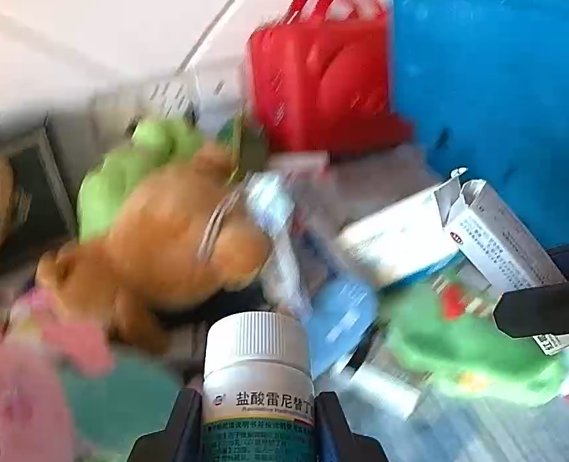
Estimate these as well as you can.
**In terms of distance to the camera, which is greater: pixel [193, 227] or pixel [100, 99]?
(1) pixel [193, 227]
(2) pixel [100, 99]**
2

**From the viewpoint of this shot, is pixel [543, 225] under 83 cm away?
(1) No
(2) Yes**
2

**how far is it pixel [314, 431] to pixel [543, 225]
(1) 37.1 cm
(2) 361.4 cm
(3) 79.2 cm
(4) 169.2 cm**
1

**If you measured straight from pixel [193, 227] to pixel [100, 99] with a ruler, what would you get?
(1) 61.5 cm
(2) 40.3 cm**
2

**Is the gap between the camera and pixel [281, 169] smaller than 100 cm?
(1) Yes
(2) No**
1

**Could you estimate how far pixel [366, 222] is from the camera?
(1) 34.5 cm
(2) 20.4 cm**
1

**depth from camera for pixel [195, 219]
(1) 13.1 cm
(2) 53.1 cm
(3) 26.3 cm**
3

**From where this photo was taken, how far away is pixel [314, 431]?
(1) 48.3 cm
(2) 10.2 cm
(3) 22.2 cm
(4) 105.0 cm**
2

